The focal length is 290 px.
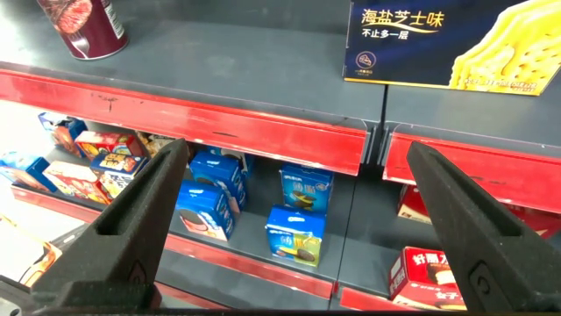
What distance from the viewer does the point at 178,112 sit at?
10.83 inches

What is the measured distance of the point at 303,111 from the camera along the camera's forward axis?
242mm

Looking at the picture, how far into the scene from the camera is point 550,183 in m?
0.197

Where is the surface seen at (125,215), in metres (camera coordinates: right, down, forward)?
(-0.043, 0.016, 0.080)

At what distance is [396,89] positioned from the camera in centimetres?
24.9

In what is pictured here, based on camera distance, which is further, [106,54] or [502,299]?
[106,54]

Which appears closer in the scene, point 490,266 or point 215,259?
point 490,266

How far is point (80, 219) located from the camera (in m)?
0.729

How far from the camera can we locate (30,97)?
33.5 centimetres

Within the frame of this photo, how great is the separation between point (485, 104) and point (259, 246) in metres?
0.469

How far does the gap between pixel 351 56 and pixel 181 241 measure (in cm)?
54.7

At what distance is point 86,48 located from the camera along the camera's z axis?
0.321 m

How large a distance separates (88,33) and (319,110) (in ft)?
0.884

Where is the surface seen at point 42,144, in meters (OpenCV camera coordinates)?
(-0.696, -0.039, 0.833)

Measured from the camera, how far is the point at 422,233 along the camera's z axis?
579 millimetres

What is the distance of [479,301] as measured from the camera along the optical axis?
0.078 m

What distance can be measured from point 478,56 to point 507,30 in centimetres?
2.3

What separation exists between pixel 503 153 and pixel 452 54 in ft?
0.272

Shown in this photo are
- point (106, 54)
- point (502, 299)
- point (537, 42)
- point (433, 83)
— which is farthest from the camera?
point (106, 54)

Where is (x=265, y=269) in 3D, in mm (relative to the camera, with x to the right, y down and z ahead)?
(-29, 225, 578)

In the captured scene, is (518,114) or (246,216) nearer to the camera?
(518,114)

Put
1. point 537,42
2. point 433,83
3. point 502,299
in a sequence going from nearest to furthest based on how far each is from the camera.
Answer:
point 502,299, point 537,42, point 433,83

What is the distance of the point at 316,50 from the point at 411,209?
16.79 inches
